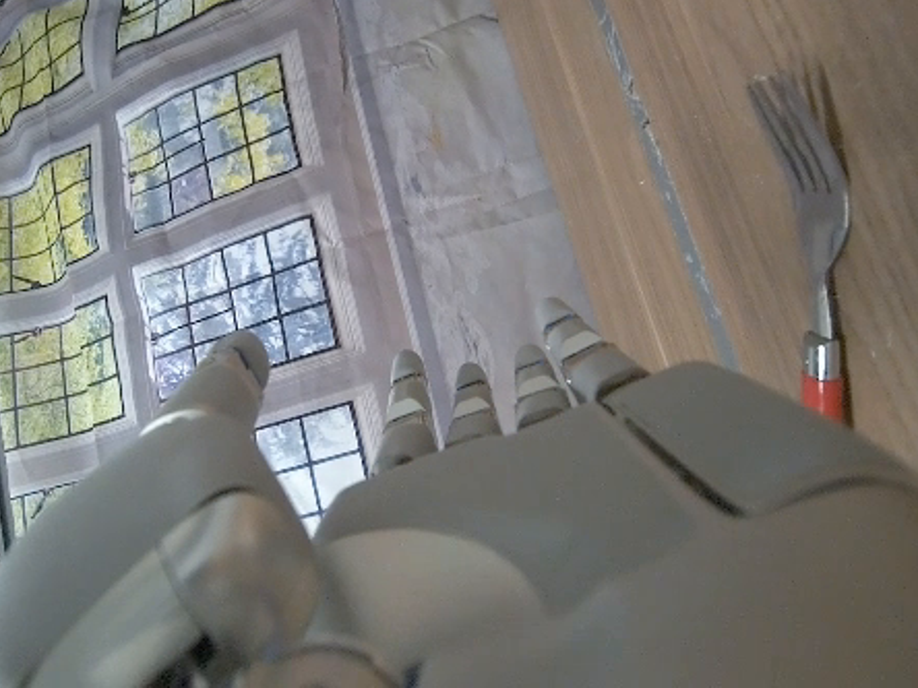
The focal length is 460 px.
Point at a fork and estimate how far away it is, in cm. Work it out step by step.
Location: (794, 133)
Edge pixels: (786, 74), (845, 408)
Size in pixels = √((845 − 786)² + (408 − 74)²) = 339 px
Real size ≈ 12.1 cm
Depth = focal length × real size ÷ size in pixels = 460 × 12.1 ÷ 339 = 16.4 cm
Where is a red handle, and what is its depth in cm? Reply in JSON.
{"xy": [823, 391], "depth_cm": 18.2}
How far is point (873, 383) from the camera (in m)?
0.17
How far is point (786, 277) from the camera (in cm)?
19.8
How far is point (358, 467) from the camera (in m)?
0.55
